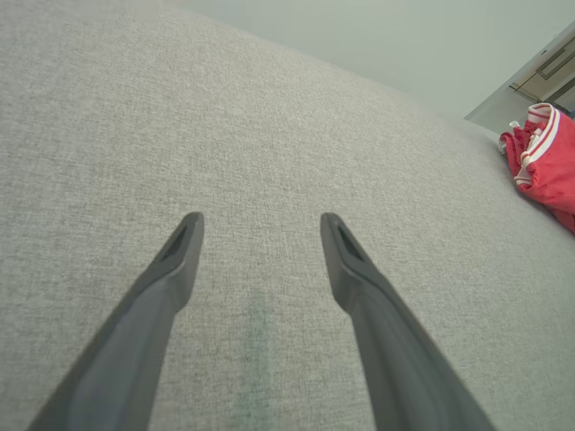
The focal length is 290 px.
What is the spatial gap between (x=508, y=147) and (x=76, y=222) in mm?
528

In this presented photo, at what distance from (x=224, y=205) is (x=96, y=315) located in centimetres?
7.7

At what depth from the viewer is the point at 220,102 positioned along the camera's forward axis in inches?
7.66

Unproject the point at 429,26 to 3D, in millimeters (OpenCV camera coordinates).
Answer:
(304, -404, 637)

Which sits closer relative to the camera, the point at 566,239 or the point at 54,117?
the point at 54,117

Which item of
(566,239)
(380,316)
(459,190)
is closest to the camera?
(380,316)

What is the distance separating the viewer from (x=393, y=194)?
23.2 centimetres

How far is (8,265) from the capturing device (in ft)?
0.313

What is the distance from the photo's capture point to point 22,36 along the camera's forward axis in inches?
5.84

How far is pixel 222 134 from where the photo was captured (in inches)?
7.02

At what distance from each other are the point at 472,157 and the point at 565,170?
12.5 centimetres

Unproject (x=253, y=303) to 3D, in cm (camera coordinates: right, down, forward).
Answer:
(-1.6, 4.1, 13.7)

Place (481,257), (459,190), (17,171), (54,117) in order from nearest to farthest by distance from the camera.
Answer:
(17,171) → (54,117) → (481,257) → (459,190)

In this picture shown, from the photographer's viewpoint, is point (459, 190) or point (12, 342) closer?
point (12, 342)

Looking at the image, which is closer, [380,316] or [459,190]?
[380,316]

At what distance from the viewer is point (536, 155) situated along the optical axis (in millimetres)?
392

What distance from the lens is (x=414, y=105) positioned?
1.289 ft

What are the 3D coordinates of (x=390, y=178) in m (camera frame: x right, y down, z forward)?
(0.081, -0.029, 0.242)

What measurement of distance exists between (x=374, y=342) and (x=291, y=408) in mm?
80

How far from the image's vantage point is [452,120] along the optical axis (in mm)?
433

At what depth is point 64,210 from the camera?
11.3cm

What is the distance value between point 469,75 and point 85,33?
85.2 centimetres

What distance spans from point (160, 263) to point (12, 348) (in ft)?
0.225
